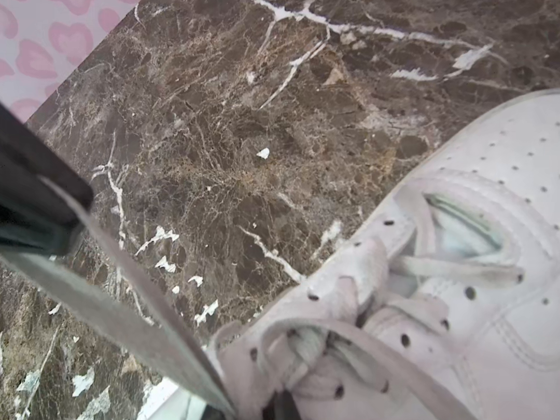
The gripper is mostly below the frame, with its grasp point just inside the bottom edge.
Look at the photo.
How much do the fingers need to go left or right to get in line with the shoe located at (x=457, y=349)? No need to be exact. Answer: The left-right offset of the shoe located at (x=457, y=349) with respect to the end effector is 6 centimeters right.
